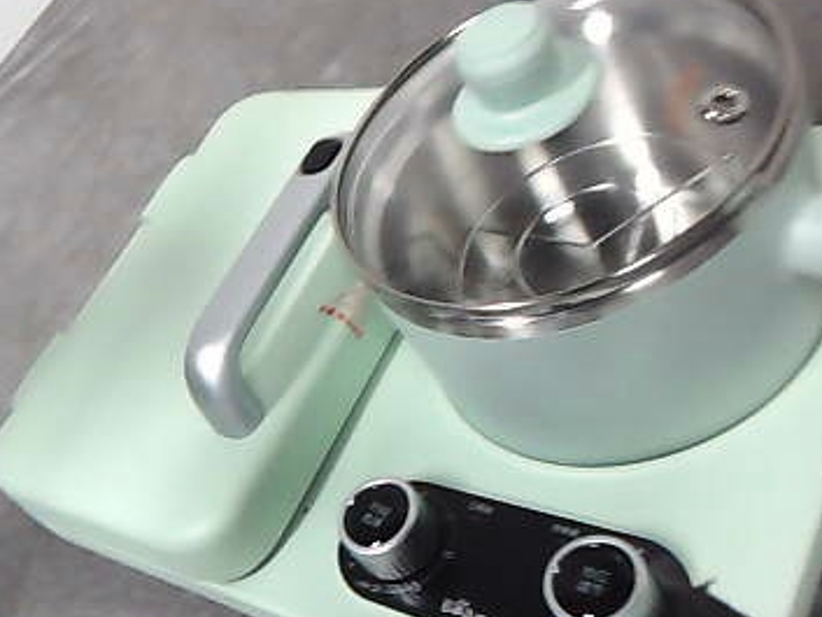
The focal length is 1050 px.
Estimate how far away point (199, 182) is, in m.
0.546
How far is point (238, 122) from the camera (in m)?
0.561
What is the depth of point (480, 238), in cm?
35.8
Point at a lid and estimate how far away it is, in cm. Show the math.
Location: (567, 152)
Opposite edges: (354, 260), (787, 38)
Span in pixels = √((787 - 354)² + (260 - 38)²) = 487 px
Actual span ≈ 15.0 cm
Depth = focal length · actual span / span in pixels = 1050 · 15.0 / 487 = 32.3 cm
